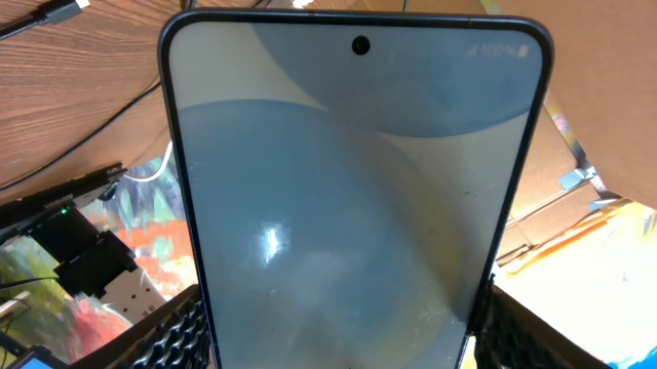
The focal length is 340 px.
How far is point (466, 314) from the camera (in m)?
0.08
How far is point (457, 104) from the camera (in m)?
0.07
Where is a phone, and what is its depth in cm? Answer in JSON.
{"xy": [352, 117], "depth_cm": 6.8}
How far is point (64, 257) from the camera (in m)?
0.45
